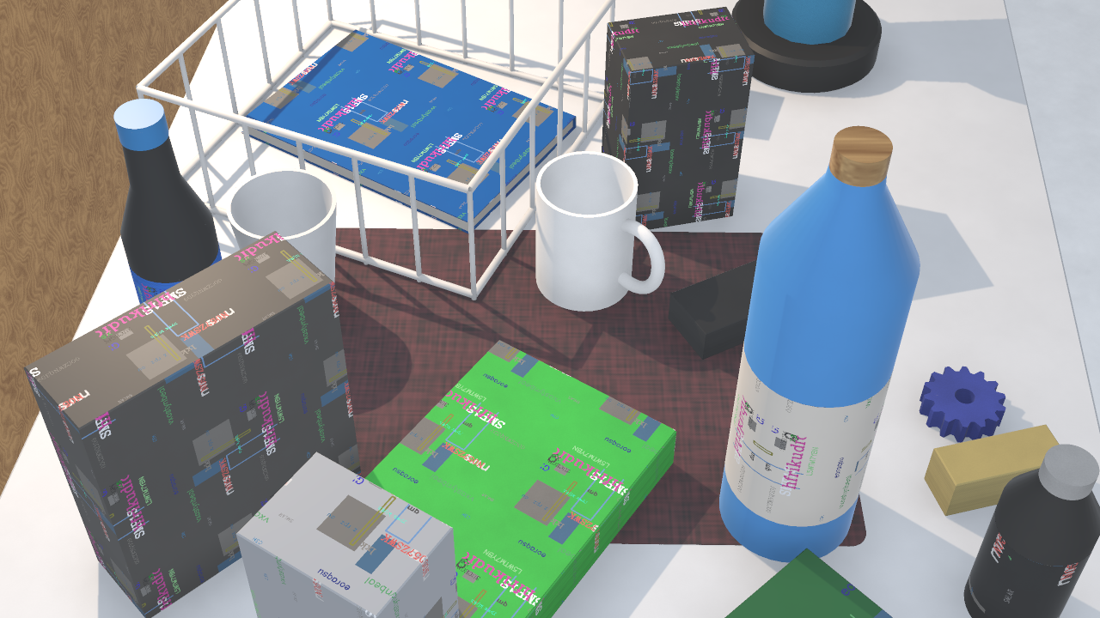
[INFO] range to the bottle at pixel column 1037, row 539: 80.5 centimeters
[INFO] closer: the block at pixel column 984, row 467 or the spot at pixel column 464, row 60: the block at pixel column 984, row 467
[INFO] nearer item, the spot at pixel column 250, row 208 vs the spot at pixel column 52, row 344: the spot at pixel column 250, row 208
